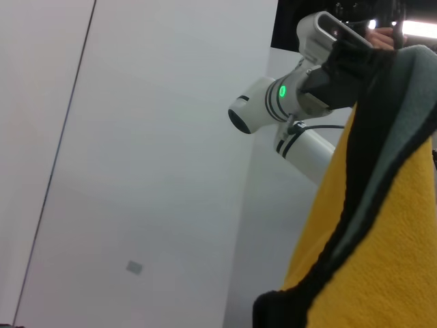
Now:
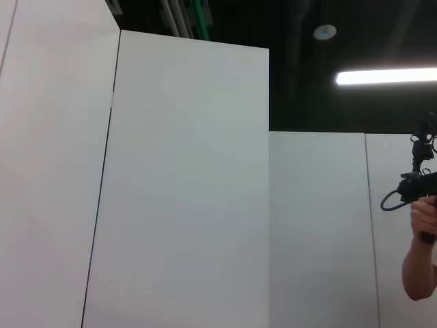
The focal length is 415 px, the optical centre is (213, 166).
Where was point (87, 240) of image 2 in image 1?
[60, 108]
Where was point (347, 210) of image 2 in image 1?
[328, 138]
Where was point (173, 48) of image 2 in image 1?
out of view
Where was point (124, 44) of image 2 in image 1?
out of view
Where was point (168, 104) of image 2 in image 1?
out of view
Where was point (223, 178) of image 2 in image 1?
[216, 69]
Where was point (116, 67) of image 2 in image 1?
out of view
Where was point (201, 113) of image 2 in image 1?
out of view
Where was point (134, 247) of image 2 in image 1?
[110, 125]
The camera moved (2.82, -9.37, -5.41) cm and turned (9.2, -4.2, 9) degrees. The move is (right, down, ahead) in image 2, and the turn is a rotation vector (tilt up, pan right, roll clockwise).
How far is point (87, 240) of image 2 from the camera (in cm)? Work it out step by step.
In image 1: (60, 108)
Lens distortion: small
With the camera's turn undone = (60, 108) rotated by (-9.2, 4.2, -9) degrees = (93, 197)
Parallax in y = 197 - 240 = -43 px
Pixels from centre = 197 - 166 = 31 px
Depth = (focal length * move down - pixels from centre * move ahead) / parallax = (415 * (-9.37) - 31 * (-5.41)) / (-43) = (-3888.55 - (-167.71)) / (-43) = -3720.84 / (-43) = 86.5 cm
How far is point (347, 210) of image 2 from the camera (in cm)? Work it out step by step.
In image 1: (328, 138)
Lens distortion: small
With the camera's turn undone = (328, 138) rotated by (-9.2, 4.2, -9) degrees = (361, 184)
Parallax in y = 184 - 210 = -26 px
Pixels from centre = 184 - 166 = 18 px
Depth = (focal length * move down - pixels from centre * move ahead) / parallax = (415 * (-9.37) - 18 * (-5.41)) / (-26) = (-3888.55 - (-97.38)) / (-26) = -3791.17 / (-26) = 145.8 cm
